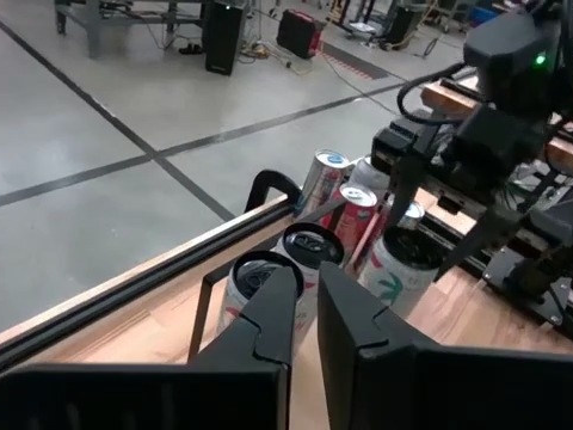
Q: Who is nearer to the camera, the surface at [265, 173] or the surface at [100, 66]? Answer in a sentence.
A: For the surface at [265, 173] versus the surface at [100, 66], closer to the camera is the surface at [265, 173].
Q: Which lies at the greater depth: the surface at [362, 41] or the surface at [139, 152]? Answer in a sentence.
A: Given the surface at [362, 41] and the surface at [139, 152], the farther one from the lens is the surface at [362, 41].
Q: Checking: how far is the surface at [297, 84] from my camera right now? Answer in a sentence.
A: The range from the camera to the surface at [297, 84] is 3.83 meters.
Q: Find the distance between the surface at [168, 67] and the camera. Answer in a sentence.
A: From the viewpoint of this photo, the surface at [168, 67] is 3.30 meters away.
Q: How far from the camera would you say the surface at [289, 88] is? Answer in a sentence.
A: The camera is separated from the surface at [289, 88] by 3.68 meters.
